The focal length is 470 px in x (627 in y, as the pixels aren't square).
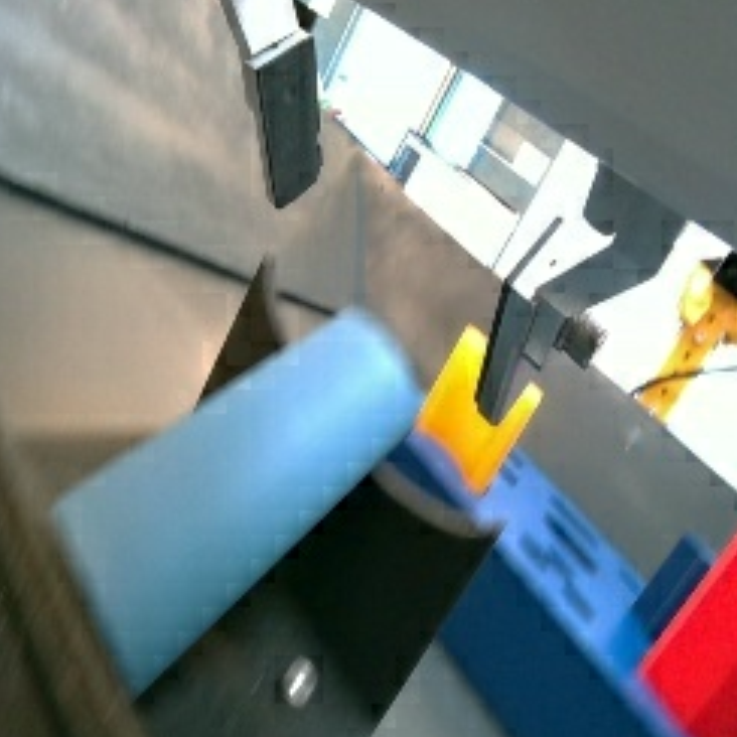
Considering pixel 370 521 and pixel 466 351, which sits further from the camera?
pixel 466 351

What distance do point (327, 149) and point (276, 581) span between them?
50.5 centimetres

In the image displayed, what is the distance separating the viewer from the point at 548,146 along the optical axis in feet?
10.00

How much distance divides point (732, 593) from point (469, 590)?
11.3 centimetres

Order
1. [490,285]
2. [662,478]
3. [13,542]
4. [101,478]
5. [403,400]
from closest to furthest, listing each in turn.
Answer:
[13,542], [101,478], [403,400], [662,478], [490,285]

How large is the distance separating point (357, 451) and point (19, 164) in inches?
10.12

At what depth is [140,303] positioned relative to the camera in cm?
27.4

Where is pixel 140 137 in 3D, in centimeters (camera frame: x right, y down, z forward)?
(-16.8, -12.8, 34.3)

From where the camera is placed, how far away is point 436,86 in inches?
128.22

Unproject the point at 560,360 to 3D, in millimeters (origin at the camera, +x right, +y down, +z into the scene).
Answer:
(224, -7, 551)

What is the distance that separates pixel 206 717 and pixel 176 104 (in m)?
0.36

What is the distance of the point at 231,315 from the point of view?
0.36 meters

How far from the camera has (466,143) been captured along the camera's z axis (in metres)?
3.24

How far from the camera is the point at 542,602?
0.21 metres

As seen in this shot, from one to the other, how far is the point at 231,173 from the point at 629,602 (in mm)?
405

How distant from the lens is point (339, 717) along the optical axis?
0.15 meters

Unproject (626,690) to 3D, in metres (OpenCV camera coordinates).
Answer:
(0.108, 0.101, 0.197)

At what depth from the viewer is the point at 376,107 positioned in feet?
11.12

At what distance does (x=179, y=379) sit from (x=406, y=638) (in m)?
0.16

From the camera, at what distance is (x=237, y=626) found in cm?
15.0

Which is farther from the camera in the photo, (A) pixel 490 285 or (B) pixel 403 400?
(A) pixel 490 285

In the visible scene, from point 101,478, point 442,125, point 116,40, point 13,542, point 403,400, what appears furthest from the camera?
point 442,125
